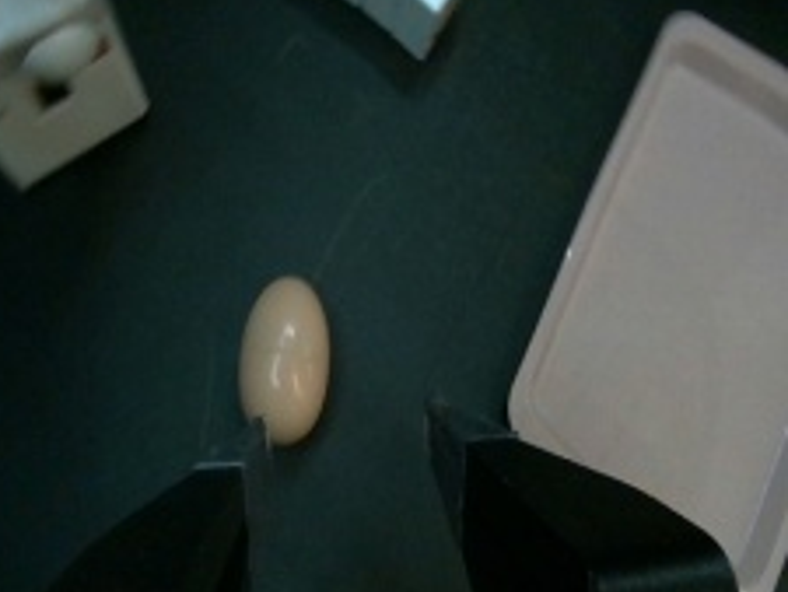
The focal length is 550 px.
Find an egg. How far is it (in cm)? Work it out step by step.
Pixel: (288, 355)
Opposite edges: (239, 362), (330, 362)
Apparent span = 330 − 239 = 91 px
Physical span ≈ 4.2 cm
Depth = focal length × physical span / apparent span = 550 × 4.2 / 91 = 25.4 cm
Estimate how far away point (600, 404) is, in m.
0.269
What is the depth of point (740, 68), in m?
0.284
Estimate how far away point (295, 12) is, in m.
0.300
